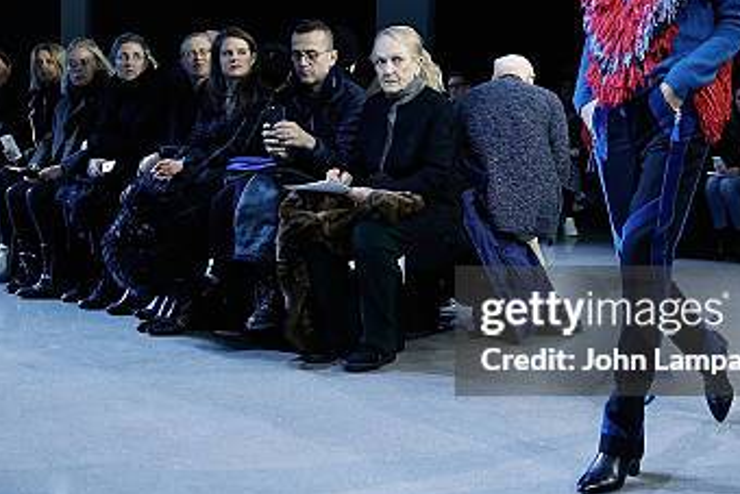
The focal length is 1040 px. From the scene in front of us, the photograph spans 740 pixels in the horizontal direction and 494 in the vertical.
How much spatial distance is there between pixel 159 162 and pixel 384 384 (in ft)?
4.50

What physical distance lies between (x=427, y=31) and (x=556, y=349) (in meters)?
4.26

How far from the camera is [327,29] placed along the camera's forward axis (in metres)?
3.57

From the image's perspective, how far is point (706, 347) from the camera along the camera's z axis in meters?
2.15

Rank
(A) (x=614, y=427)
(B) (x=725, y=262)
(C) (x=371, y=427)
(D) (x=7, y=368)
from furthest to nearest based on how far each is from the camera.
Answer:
(B) (x=725, y=262)
(D) (x=7, y=368)
(C) (x=371, y=427)
(A) (x=614, y=427)

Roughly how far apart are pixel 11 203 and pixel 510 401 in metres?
2.68

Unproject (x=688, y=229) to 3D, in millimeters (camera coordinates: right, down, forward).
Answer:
(1891, -107, 6233)

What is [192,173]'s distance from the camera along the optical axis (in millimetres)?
3795

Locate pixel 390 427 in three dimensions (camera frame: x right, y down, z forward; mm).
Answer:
(49, 430, 2515)

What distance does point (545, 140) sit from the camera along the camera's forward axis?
353 cm

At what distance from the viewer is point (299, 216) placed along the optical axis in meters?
3.26

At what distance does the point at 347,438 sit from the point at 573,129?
5.01 m

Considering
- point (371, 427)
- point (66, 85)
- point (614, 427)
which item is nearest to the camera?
point (614, 427)

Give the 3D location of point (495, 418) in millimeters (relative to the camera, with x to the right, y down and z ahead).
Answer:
(309, 423, 2610)

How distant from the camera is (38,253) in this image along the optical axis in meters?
4.54

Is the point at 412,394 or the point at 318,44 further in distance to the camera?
the point at 318,44

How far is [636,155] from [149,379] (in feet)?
5.30

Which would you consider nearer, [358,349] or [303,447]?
[303,447]

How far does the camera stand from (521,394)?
287 centimetres

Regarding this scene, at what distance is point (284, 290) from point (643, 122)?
1.60 metres

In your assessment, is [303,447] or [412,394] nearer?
[303,447]

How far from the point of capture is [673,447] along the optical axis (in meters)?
2.40

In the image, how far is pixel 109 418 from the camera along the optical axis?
8.39 ft
